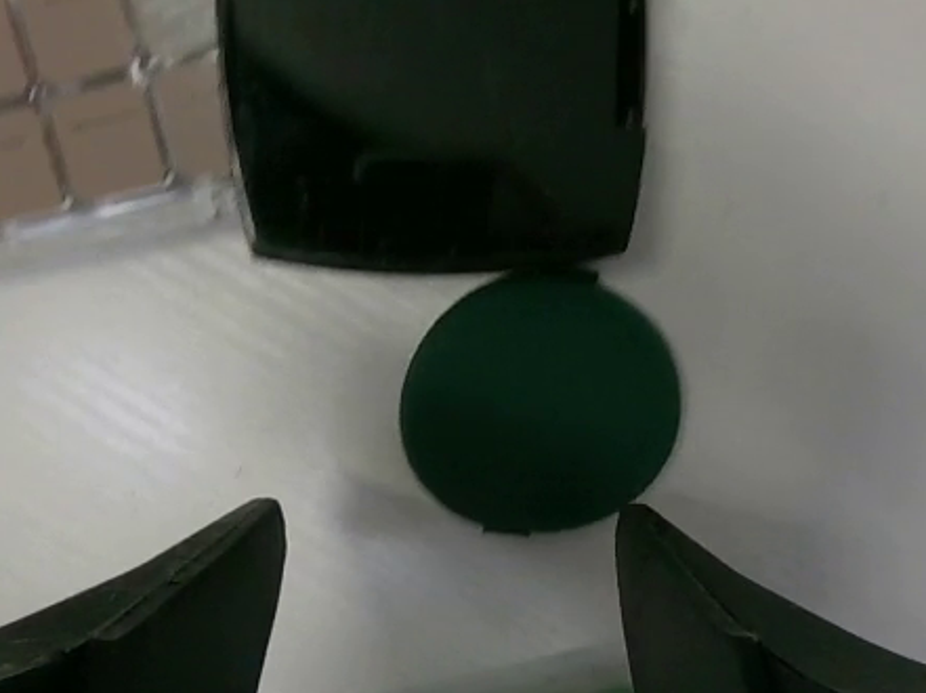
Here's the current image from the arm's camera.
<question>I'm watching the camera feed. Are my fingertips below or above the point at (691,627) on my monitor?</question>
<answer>above</answer>
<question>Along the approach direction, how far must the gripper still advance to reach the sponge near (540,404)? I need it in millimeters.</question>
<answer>roughly 16 mm</answer>
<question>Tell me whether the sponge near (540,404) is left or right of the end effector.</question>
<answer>right</answer>
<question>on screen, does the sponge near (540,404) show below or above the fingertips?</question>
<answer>above</answer>
